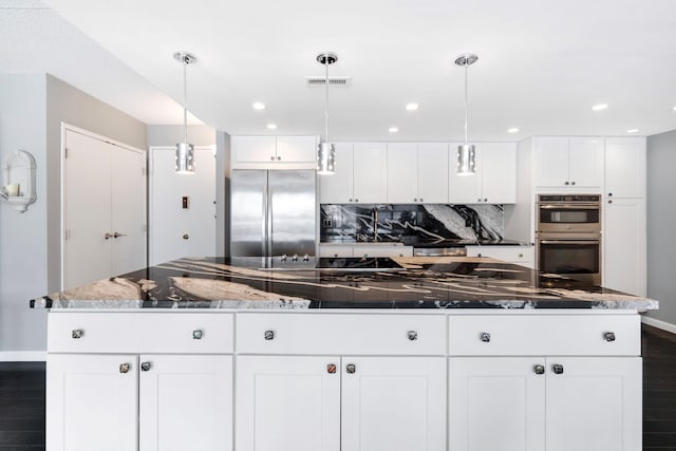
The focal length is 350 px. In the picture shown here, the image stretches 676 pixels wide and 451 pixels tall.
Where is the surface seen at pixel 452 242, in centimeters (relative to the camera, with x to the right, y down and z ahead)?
(151, 22, 459)

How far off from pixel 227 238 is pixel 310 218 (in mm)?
1052

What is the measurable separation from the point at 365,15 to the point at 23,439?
293 cm

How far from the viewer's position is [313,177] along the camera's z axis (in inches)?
159

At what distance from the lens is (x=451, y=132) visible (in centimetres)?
412

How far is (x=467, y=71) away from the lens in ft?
7.68

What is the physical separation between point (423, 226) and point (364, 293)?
360 centimetres

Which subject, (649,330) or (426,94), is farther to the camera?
(649,330)

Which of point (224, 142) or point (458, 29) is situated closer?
point (458, 29)

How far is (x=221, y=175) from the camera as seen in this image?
160 inches

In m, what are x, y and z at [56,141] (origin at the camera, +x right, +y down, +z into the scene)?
(-2.57, -0.77, 3.17)

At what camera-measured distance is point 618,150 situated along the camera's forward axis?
416cm

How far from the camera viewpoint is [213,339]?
143 centimetres

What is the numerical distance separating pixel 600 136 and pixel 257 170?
4.11 metres

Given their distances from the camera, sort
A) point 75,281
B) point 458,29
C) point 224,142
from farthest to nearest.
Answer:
point 224,142
point 75,281
point 458,29

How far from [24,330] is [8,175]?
1.37 metres

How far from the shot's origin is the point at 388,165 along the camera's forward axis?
454cm

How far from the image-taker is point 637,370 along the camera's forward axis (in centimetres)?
140

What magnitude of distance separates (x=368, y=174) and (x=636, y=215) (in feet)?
10.7

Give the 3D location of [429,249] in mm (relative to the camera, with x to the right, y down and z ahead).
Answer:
(1090, 290, 4148)

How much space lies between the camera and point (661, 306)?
3.96m

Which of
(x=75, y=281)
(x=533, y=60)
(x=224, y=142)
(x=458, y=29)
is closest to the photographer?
(x=458, y=29)

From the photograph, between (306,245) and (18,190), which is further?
(306,245)
